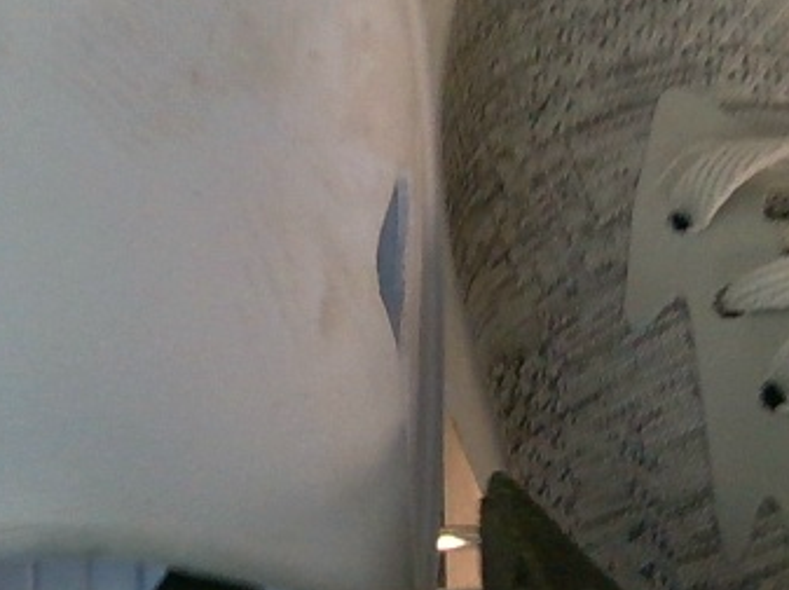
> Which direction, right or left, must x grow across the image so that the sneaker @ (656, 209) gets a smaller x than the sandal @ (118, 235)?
left
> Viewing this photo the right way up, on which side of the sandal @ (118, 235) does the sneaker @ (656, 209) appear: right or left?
right
